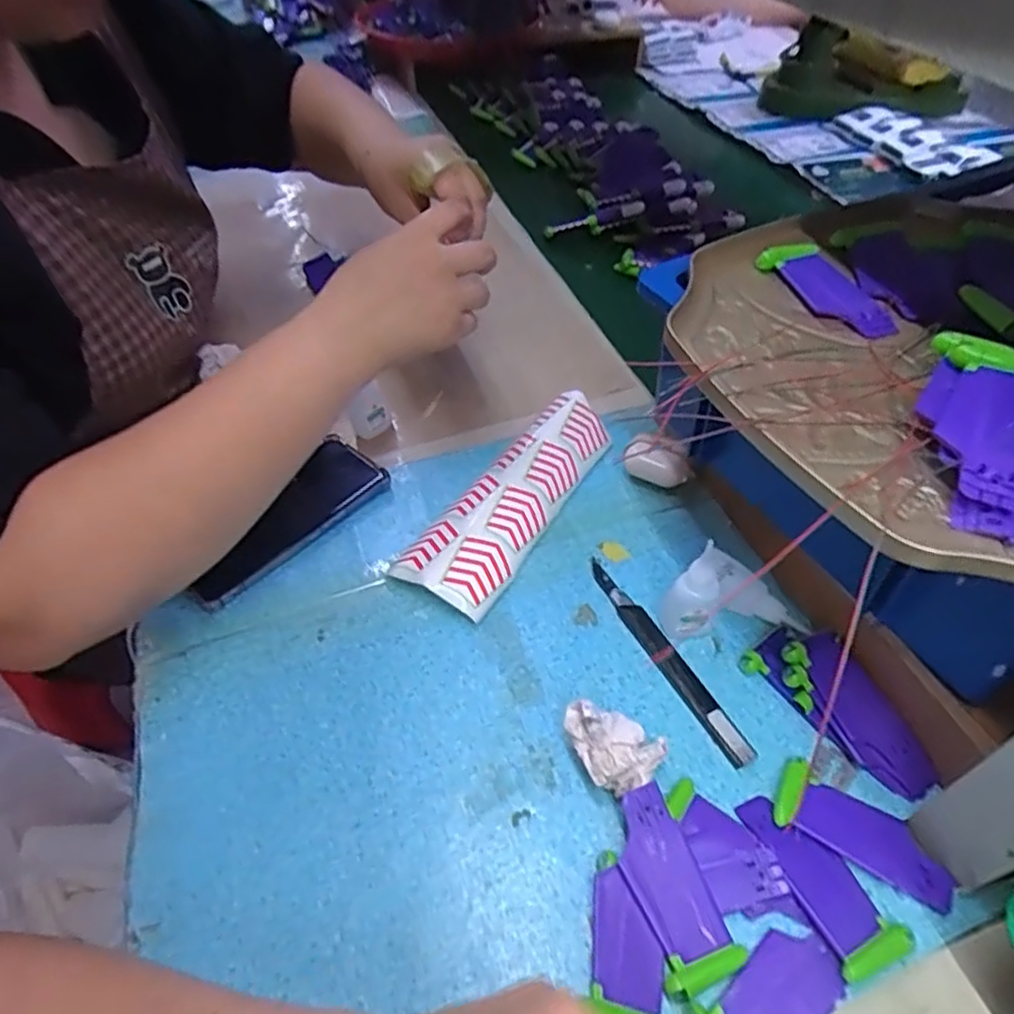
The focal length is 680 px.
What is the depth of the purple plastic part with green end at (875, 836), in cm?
36.9
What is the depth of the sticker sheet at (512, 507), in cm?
52.6
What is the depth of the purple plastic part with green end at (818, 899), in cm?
35.5
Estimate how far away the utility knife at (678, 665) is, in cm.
44.7
